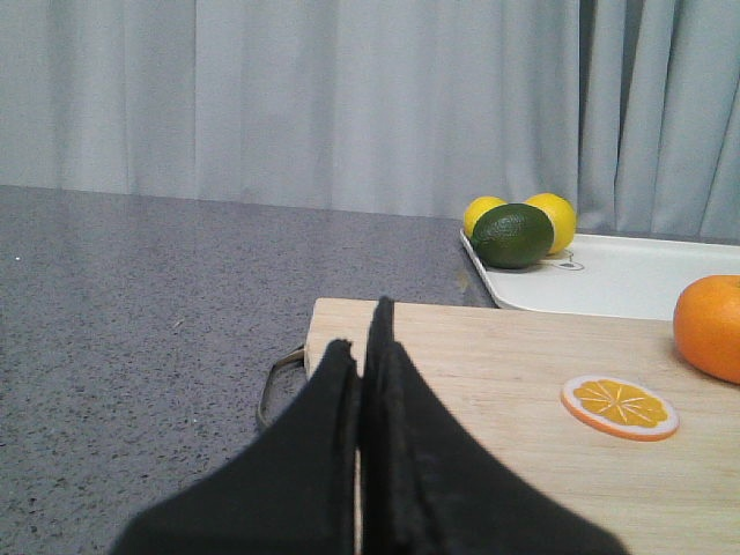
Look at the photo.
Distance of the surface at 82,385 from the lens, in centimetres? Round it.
The surface at 82,385 lies at roughly 31cm from the camera.
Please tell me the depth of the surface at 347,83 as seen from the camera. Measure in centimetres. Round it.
The range from the camera to the surface at 347,83 is 73cm.
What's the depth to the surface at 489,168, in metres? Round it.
The camera is separated from the surface at 489,168 by 0.78m.
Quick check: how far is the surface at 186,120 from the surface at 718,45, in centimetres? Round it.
The Euclidean distance from the surface at 186,120 to the surface at 718,45 measures 69cm.
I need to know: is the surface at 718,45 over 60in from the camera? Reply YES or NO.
NO
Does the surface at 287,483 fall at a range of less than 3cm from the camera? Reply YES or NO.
NO
